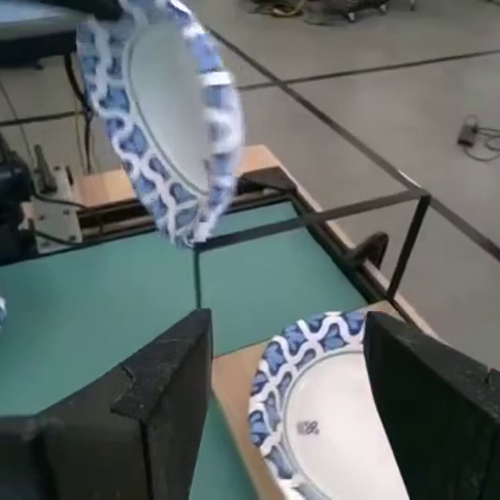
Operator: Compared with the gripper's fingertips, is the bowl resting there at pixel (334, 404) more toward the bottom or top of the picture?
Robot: Bottom
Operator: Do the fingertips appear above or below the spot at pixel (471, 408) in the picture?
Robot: Above
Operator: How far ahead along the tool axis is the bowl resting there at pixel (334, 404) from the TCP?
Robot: 19.9 cm
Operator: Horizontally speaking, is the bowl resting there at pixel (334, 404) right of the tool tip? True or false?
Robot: True
